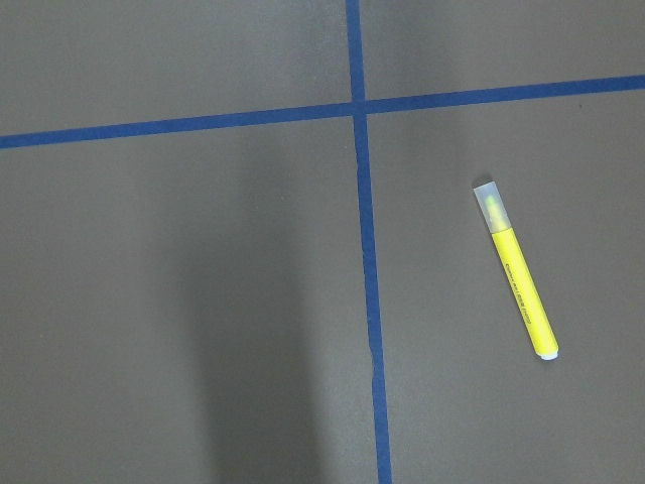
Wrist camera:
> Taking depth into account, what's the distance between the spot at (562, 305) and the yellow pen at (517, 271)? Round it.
5 cm or so.
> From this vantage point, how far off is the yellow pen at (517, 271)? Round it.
Around 33 cm.
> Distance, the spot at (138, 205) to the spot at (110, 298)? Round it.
My estimate is 8 cm.
